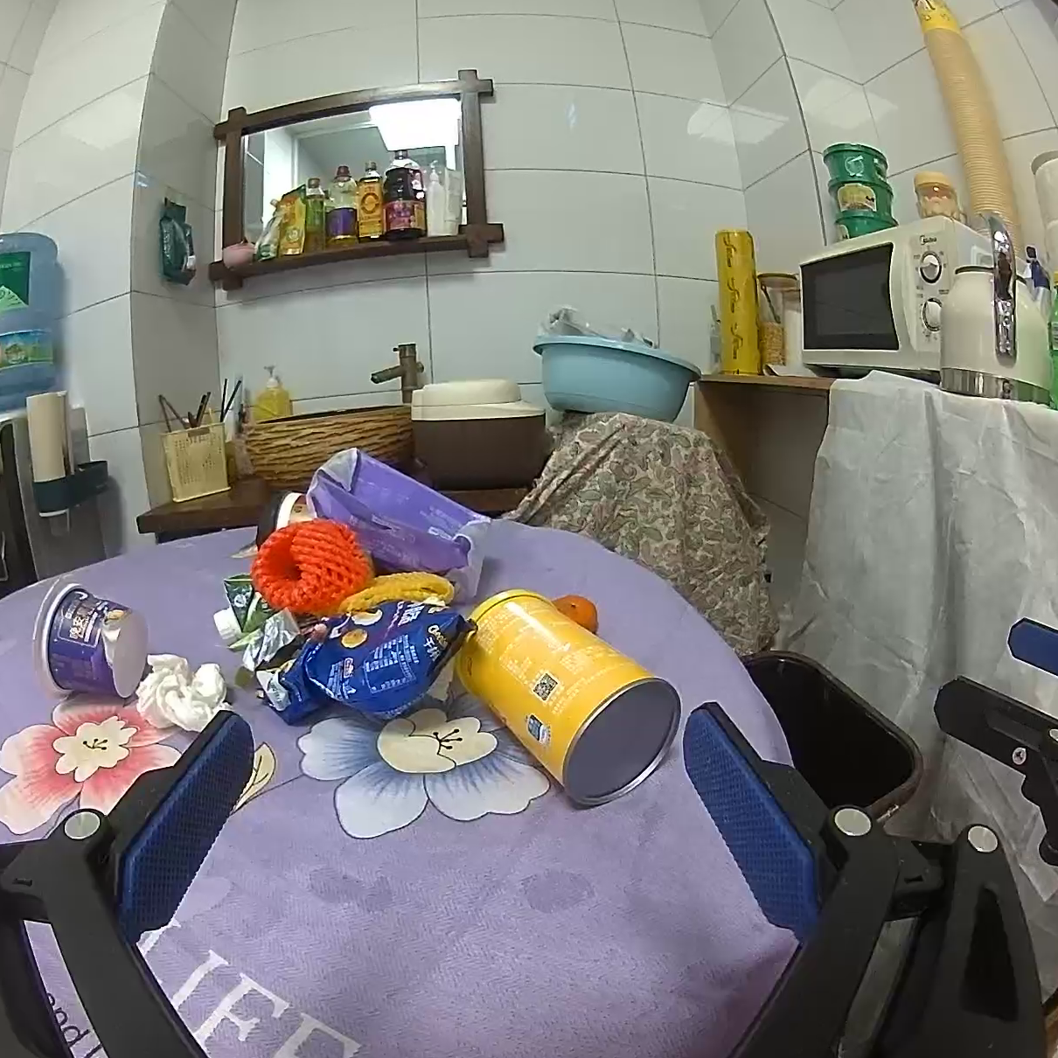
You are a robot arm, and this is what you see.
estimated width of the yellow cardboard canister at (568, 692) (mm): 62
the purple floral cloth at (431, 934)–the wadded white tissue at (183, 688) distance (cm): 20.2
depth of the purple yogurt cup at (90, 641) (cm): 28.5
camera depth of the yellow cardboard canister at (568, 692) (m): 0.223
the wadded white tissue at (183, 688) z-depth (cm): 27.8
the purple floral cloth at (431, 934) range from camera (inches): 6.5
